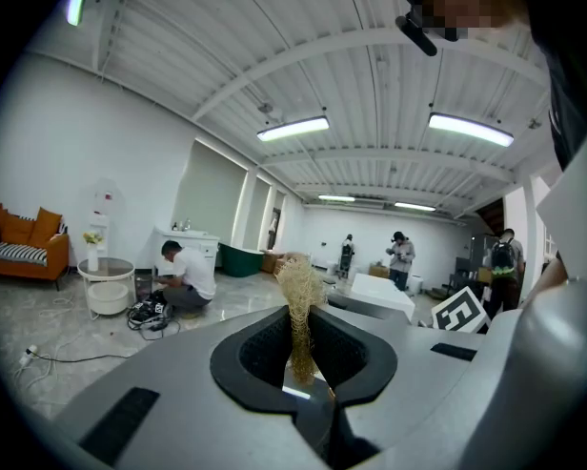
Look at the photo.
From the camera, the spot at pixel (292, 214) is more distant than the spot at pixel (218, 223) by 6.7 feet.
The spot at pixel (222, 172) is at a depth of 9.3 feet.
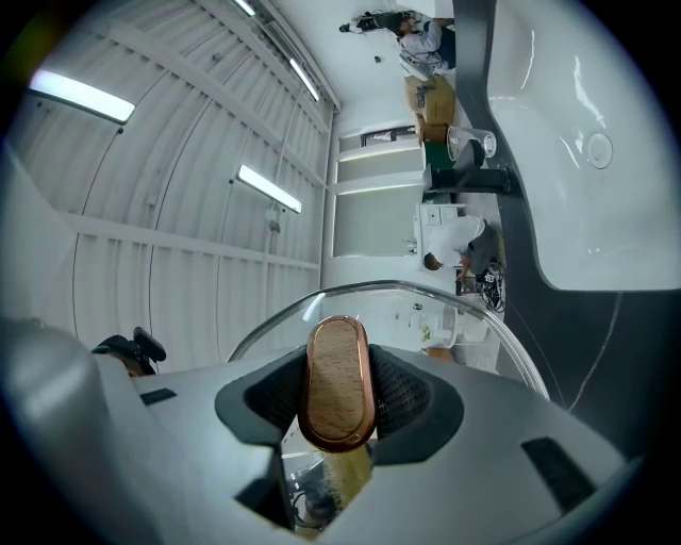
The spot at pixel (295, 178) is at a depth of 9.2 feet.
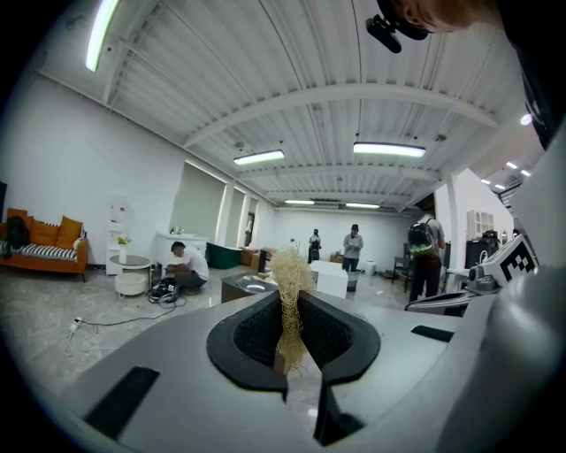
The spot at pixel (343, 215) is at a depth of 16.8 feet.
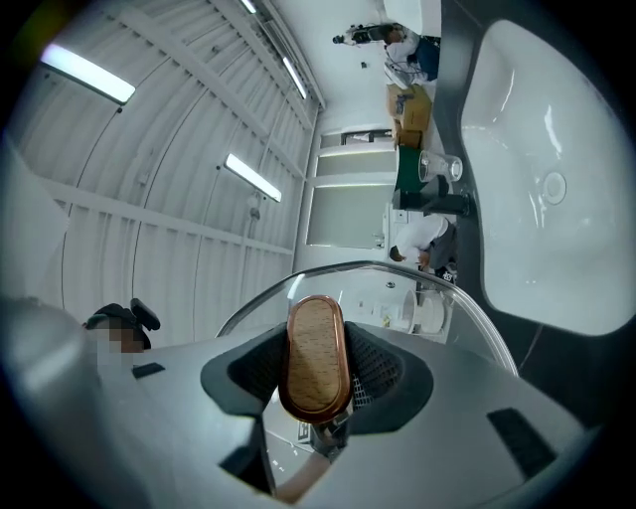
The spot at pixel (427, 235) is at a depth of 4.3 feet.
